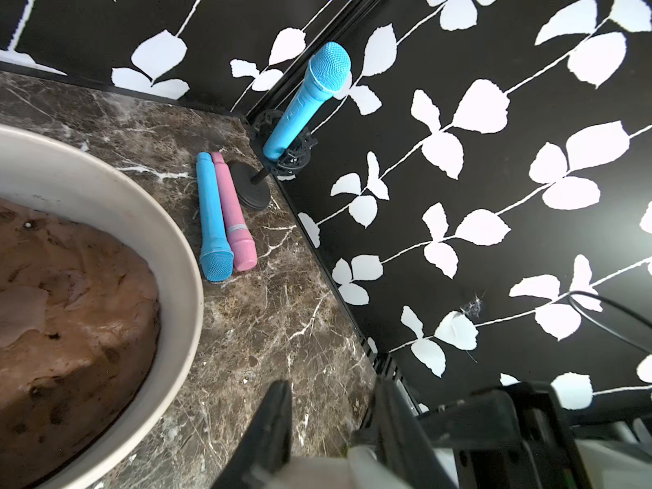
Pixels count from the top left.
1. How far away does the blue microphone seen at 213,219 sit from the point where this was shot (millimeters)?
454 millimeters
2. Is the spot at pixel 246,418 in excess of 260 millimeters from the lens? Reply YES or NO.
YES
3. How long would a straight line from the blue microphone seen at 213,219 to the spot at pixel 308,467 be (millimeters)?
438 millimeters
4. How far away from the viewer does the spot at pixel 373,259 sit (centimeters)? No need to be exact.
74 centimeters
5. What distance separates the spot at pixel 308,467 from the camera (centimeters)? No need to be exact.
6 centimeters
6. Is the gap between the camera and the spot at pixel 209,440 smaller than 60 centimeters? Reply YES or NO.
YES
